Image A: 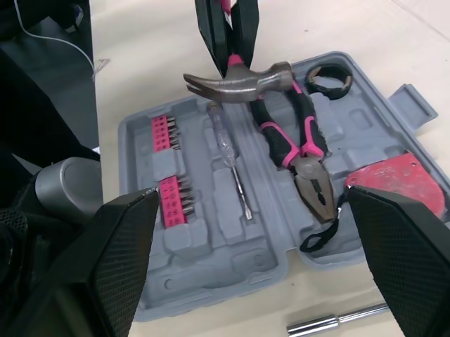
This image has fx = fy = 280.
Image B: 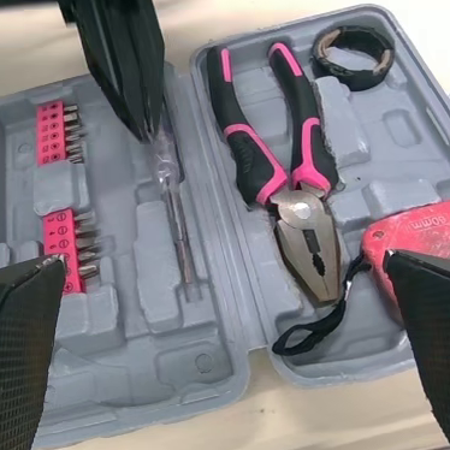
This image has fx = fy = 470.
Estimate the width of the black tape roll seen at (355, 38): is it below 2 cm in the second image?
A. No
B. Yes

A.

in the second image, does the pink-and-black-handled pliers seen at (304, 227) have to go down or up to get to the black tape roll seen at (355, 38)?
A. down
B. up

B.

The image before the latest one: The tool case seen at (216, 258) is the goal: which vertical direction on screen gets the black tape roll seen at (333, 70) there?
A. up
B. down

B.

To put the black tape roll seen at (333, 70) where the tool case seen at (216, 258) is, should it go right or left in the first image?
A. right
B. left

B.

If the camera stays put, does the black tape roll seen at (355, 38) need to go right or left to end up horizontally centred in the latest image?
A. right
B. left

B.

